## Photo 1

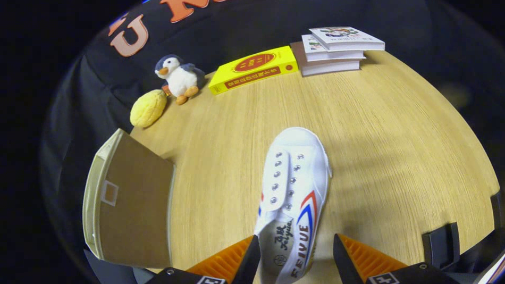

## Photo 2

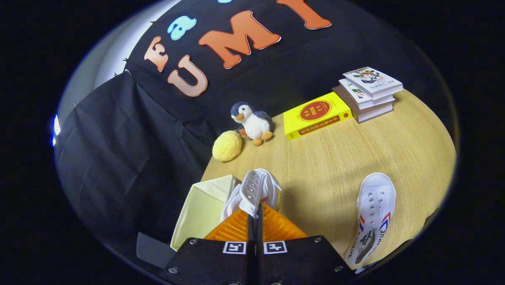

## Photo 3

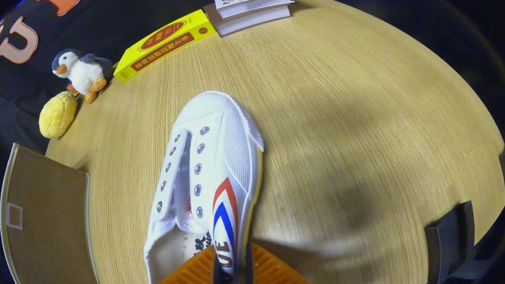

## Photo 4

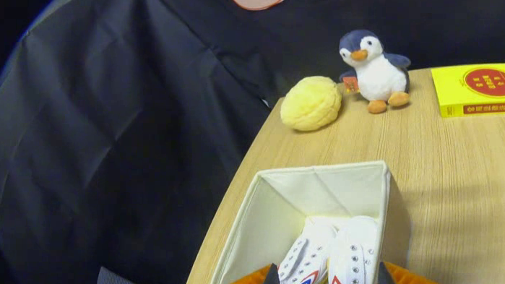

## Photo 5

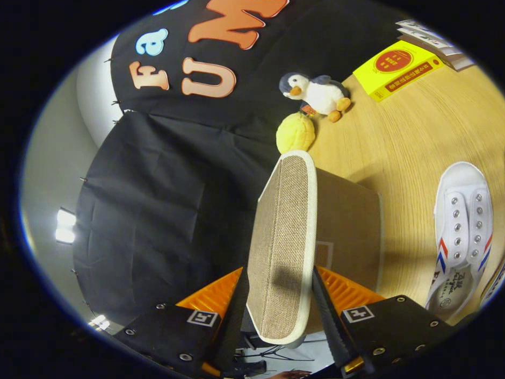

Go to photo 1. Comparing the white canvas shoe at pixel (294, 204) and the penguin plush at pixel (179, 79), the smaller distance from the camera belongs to the white canvas shoe.
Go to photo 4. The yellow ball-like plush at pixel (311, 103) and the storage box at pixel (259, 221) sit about 359 mm from each other.
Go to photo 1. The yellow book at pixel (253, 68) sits 467 mm from the camera.
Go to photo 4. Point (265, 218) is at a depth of 328 mm.
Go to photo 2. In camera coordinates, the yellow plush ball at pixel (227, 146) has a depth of 651 mm.
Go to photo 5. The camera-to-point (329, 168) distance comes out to 458 mm.
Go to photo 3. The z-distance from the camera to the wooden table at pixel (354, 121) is 179 mm.
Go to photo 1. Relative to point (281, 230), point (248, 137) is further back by 182 mm.
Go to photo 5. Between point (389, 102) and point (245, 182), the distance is 963 mm.
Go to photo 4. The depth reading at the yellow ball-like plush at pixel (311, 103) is 555 mm.
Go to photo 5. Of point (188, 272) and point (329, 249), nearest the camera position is point (329, 249).
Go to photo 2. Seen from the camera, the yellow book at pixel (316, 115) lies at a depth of 481 mm.
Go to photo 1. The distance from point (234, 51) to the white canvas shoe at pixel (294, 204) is 752 mm.
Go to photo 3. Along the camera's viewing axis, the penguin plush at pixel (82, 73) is 389 mm out.
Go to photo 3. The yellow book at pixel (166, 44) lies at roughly 368 mm from the camera.
